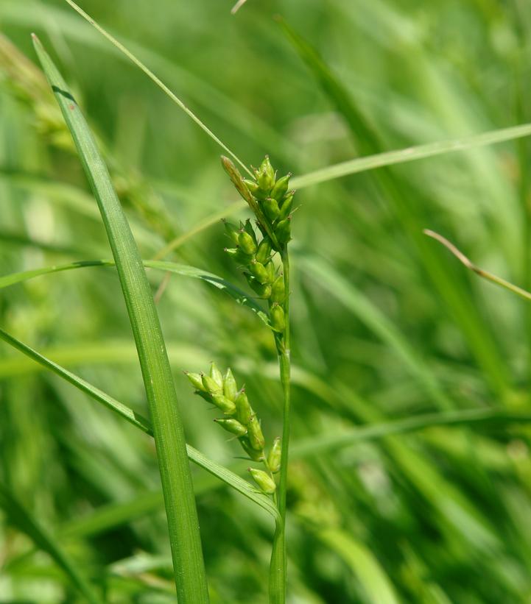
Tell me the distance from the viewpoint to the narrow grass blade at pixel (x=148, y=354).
Roughly 14.5cm from the viewpoint.

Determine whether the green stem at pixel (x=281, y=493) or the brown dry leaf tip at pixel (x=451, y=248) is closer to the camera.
The green stem is closer.

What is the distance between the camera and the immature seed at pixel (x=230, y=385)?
Approximately 15.0cm.

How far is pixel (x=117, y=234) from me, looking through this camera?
It's 14.8cm away.

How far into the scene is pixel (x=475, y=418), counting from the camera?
I'd estimate 19.9cm.

